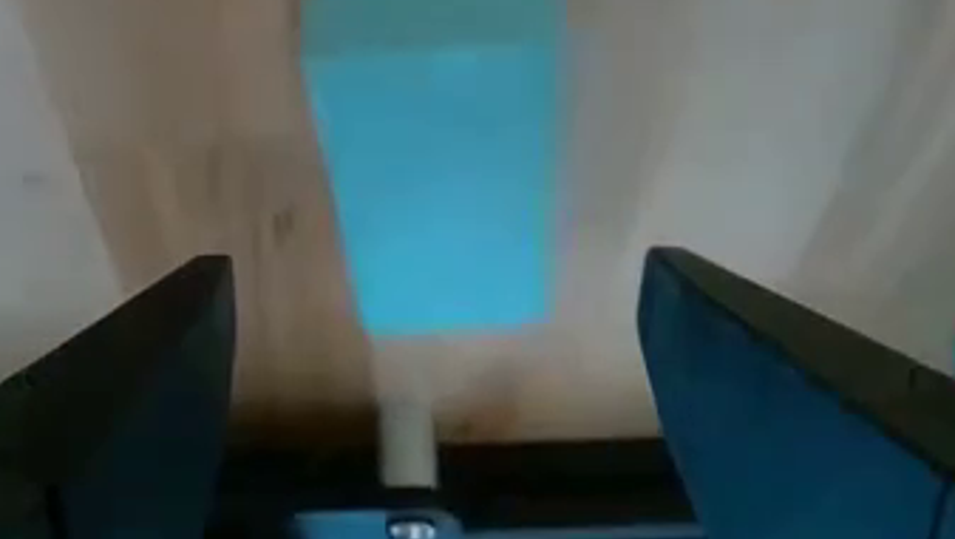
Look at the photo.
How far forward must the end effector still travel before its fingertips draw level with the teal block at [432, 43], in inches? 0.5 inches.
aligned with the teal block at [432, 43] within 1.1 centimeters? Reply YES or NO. NO.
